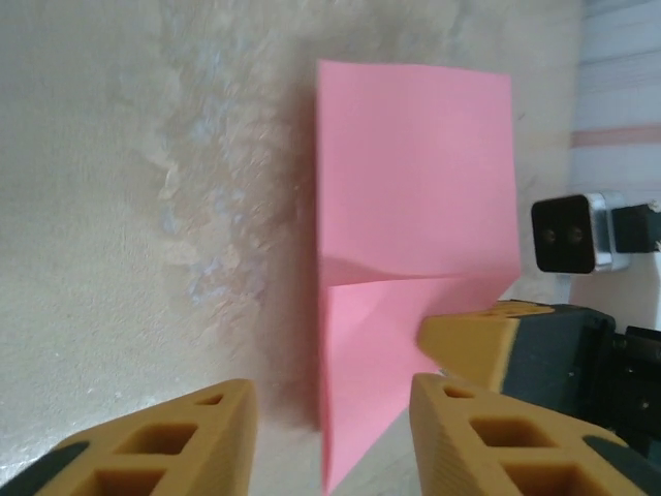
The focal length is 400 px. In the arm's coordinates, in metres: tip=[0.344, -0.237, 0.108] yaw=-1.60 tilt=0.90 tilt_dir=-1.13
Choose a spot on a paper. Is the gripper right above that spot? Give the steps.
Paper: pixel (418, 242)
Spot straight below the gripper: (149, 317)
Error right in the picture ≈ 0.102 m
Error up in the picture ≈ 0.027 m
Picture right, in the arm's axes = (cos(yaw), sin(yaw)) = (cos(-1.60), sin(-1.60)) = (-0.029, -1.000)
Picture up, in the arm's axes = (-sin(yaw), cos(yaw)) = (1.000, -0.029)
Move = error right · picture right + error up · picture up = 0.102 · (-0.029, -1.000) + 0.027 · (1.000, -0.029) = (0.024, -0.103) m
Goal = tip + move = (0.344, -0.237) + (0.024, -0.103) = (0.368, -0.340) m
Distance to move = √(0.024² + (-0.103)²) = 0.106 m
Lined up (within 0.02 m)? 0.106 ≥ 0.02, so no
